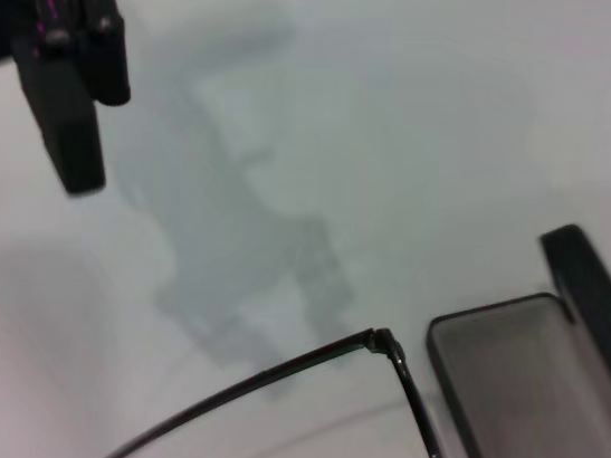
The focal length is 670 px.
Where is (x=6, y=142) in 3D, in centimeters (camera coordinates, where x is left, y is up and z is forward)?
(17.4, 5.0, 39.5)

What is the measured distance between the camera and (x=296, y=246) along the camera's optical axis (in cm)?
35.8

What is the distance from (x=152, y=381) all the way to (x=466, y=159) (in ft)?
0.693

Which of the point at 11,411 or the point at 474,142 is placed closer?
the point at 11,411

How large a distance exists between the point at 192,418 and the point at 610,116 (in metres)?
0.297

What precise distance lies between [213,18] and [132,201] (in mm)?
152

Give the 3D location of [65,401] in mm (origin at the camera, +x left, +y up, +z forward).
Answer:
(110, -79, 313)

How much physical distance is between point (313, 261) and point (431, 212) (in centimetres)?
7.2

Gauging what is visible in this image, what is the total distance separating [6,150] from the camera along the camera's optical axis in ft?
1.285

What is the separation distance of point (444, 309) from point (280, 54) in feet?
0.652

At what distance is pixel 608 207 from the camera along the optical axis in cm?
37.4

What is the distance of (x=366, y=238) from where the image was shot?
361 mm

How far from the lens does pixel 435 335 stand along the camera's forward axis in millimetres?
328

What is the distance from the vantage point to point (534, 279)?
1.142 feet

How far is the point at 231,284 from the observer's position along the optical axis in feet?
1.134

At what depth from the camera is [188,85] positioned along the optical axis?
0.419 m

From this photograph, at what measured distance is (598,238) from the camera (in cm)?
36.3

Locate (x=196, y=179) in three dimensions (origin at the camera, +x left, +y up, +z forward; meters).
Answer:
(0.062, 0.028, 0.380)

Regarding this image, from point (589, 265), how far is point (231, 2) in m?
0.305

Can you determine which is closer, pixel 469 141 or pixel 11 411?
pixel 11 411
